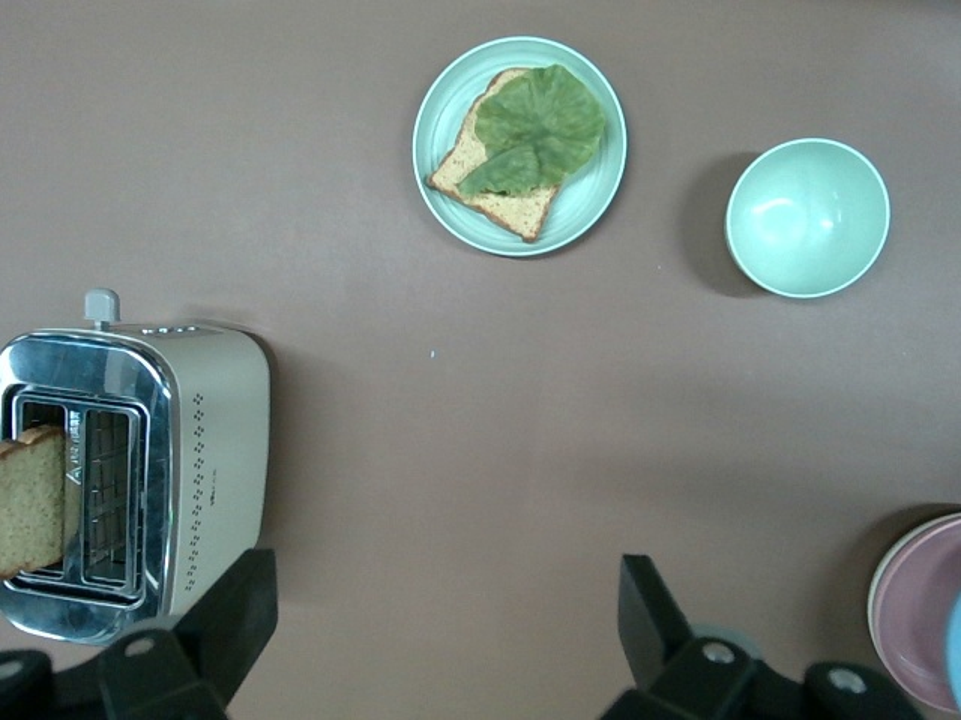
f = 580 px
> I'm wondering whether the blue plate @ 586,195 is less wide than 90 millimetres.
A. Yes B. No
B
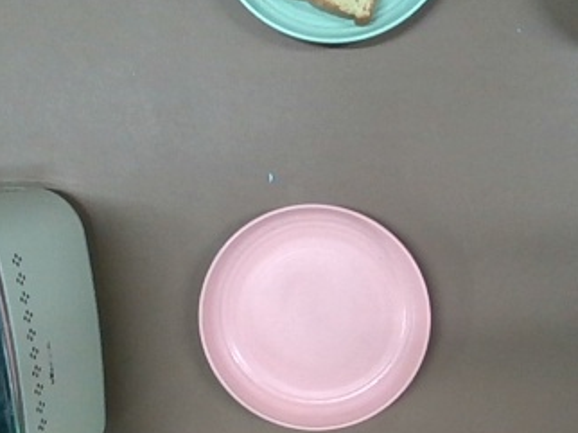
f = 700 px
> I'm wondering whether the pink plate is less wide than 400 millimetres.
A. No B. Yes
B
